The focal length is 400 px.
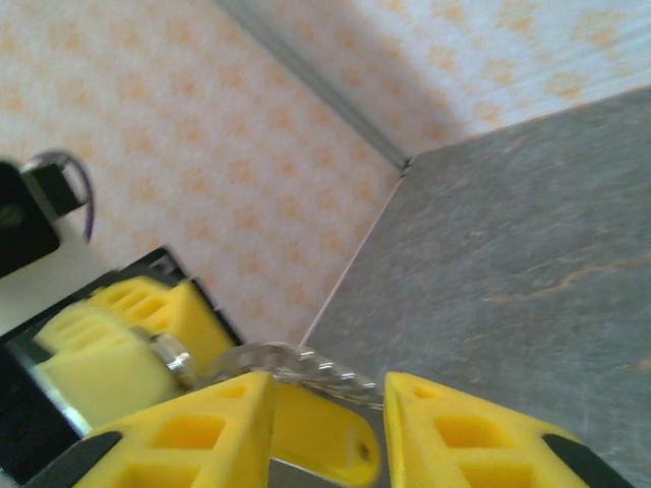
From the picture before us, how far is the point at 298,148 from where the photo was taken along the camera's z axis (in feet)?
2.813

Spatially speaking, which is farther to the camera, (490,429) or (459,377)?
(459,377)

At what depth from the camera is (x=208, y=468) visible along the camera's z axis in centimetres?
5.6

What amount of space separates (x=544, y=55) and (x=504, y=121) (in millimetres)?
149

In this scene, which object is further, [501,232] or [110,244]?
[110,244]

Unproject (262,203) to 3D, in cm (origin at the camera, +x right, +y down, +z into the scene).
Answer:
(-13.9, -7.7, 82.9)

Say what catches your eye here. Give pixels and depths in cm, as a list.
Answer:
- key [323,431]: 12.4 cm

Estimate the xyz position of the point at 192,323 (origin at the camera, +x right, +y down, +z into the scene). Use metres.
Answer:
(-0.044, 0.027, 0.128)

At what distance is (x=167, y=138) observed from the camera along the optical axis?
747 millimetres

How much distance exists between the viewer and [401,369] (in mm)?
524

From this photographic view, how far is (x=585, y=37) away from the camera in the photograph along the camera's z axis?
480mm

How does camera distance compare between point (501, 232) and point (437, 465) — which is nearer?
point (437, 465)

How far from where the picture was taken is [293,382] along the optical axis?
0.394 feet

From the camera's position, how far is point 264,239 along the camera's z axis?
83.3 centimetres

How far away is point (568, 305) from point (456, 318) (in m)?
0.138

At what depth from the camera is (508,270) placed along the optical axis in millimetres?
482

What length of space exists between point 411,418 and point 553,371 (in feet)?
1.200

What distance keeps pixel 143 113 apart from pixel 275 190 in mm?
284
